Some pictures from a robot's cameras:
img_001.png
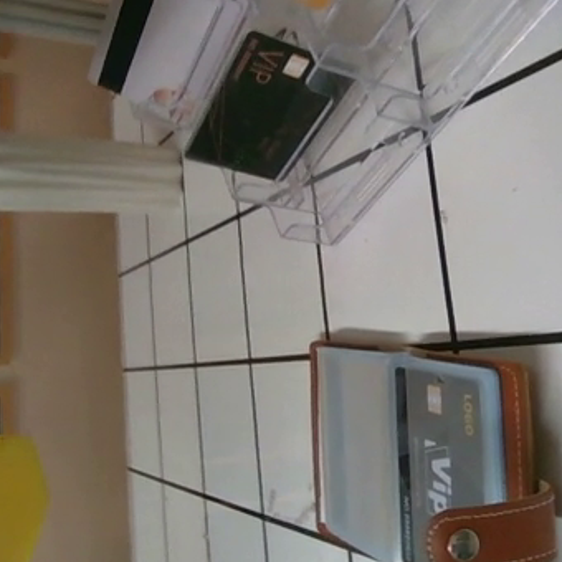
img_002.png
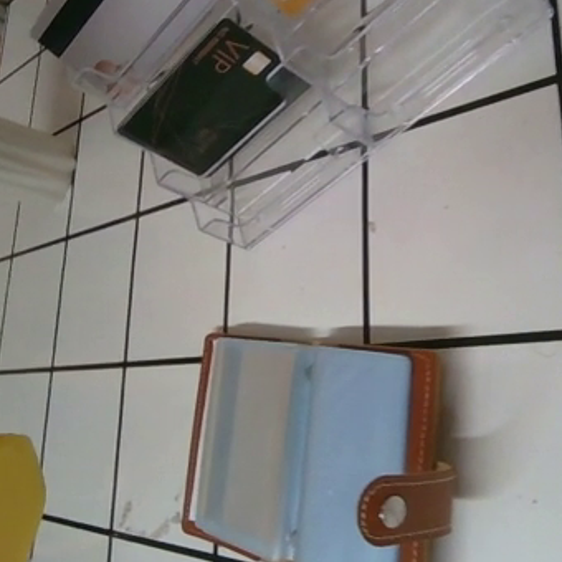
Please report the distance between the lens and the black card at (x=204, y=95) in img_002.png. Around 0.311 metres.
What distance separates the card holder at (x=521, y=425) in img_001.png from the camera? Somewhere near 0.232 metres.
